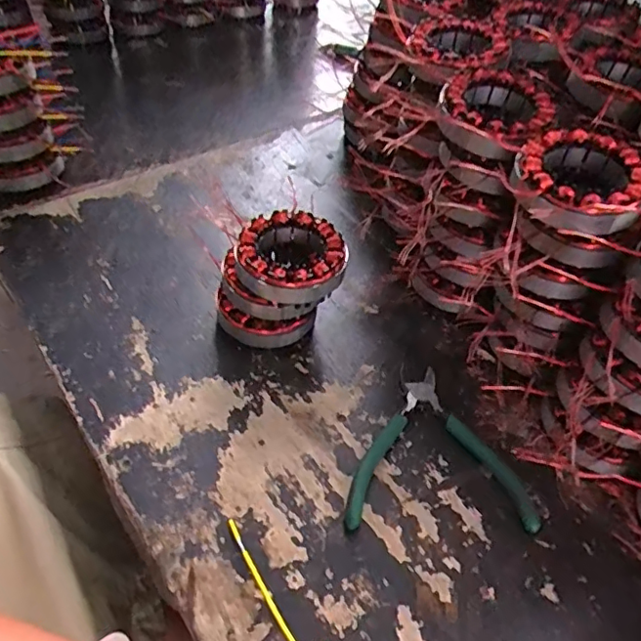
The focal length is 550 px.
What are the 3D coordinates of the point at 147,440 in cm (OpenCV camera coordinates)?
(-12.9, 8.9, 40.9)

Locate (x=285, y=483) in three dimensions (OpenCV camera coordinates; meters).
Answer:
(-0.025, 0.117, 0.395)

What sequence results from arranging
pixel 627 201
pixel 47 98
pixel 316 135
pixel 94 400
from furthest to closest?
1. pixel 316 135
2. pixel 47 98
3. pixel 94 400
4. pixel 627 201

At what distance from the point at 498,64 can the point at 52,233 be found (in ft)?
1.46

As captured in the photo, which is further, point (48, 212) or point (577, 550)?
point (48, 212)

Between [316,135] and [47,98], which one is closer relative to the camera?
[47,98]

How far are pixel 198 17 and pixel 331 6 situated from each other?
26.9cm

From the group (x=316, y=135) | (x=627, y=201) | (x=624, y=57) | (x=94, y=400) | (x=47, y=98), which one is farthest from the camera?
(x=316, y=135)

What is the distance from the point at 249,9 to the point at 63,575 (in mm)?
890

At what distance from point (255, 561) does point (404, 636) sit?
101 mm

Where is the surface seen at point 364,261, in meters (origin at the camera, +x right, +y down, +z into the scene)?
(0.045, -0.060, 0.561)

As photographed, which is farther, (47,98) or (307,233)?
(47,98)

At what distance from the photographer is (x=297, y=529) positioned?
37.1 cm

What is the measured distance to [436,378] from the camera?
0.46 m

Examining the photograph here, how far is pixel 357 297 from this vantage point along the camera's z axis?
533 millimetres

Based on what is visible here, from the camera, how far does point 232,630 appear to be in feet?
1.07

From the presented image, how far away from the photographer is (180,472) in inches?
15.45

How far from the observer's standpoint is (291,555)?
0.36 metres

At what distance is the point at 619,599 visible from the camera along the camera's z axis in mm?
355

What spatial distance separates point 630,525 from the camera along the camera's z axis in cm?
38.9

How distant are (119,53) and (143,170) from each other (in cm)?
36.3

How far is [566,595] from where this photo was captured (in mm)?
355

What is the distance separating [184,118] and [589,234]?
531 millimetres
